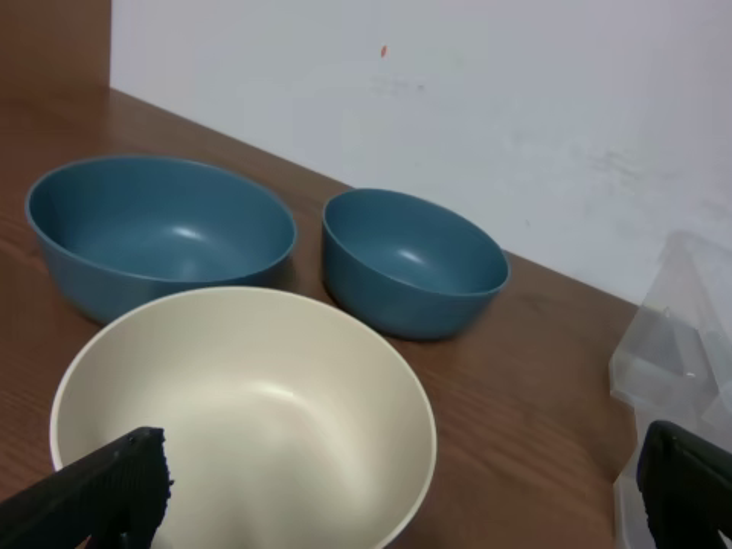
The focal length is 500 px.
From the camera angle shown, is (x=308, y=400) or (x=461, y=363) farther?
(x=461, y=363)

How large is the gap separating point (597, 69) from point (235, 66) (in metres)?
0.428

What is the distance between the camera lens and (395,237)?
50.4 cm

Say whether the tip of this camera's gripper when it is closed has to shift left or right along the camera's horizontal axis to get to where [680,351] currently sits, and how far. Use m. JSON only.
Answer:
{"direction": "right", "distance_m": 0.199}

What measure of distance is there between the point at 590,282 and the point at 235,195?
0.437m

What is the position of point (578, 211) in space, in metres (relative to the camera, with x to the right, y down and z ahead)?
(0.251, -0.075, 0.571)

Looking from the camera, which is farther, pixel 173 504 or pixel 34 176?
pixel 34 176

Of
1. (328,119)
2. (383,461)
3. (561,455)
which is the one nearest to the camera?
(383,461)

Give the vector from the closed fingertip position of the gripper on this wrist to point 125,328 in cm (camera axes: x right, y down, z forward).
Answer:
(-12.3, -0.7, 15.7)

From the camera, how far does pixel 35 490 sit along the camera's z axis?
71 millimetres

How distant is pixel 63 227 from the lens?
35.7cm

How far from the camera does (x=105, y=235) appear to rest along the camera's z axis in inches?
15.46

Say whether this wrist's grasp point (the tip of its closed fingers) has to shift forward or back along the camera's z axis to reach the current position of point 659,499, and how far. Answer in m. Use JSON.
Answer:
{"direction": "back", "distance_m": 0.021}

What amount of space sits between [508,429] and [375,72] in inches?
16.74

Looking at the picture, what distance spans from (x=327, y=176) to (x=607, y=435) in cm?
44.8

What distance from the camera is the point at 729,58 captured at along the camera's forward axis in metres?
0.463

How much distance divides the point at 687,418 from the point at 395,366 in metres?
0.164

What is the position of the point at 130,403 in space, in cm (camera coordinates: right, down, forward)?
(-12.0, 6.6, 25.9)

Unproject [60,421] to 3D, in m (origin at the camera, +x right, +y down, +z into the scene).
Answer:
(-0.119, 0.057, 0.198)

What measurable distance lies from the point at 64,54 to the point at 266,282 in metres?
0.492

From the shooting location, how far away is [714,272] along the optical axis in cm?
41.3

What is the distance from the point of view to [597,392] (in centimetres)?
42.0

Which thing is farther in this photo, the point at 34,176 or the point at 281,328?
the point at 34,176

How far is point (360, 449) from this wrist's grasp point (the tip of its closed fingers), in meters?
0.198

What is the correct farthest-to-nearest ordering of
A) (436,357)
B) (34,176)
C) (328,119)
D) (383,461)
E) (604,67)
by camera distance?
(328,119)
(604,67)
(34,176)
(436,357)
(383,461)

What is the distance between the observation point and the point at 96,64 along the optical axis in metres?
0.666

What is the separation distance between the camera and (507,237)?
61.3cm
